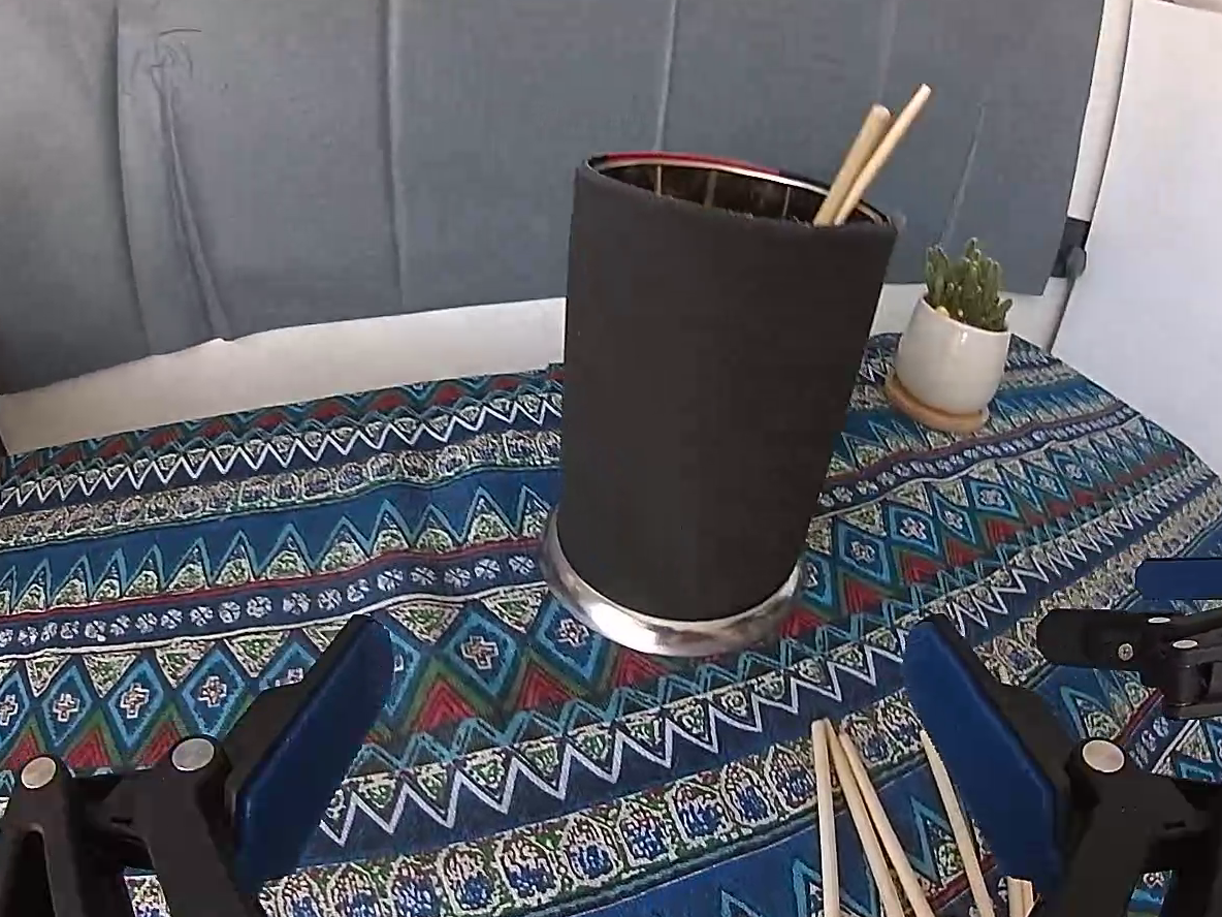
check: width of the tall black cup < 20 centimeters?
Yes
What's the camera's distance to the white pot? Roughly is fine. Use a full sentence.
The range from the camera to the white pot is 38 centimeters.
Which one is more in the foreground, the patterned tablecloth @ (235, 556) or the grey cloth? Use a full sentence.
Comparing the patterned tablecloth with the grey cloth, the nearer to the camera is the patterned tablecloth.
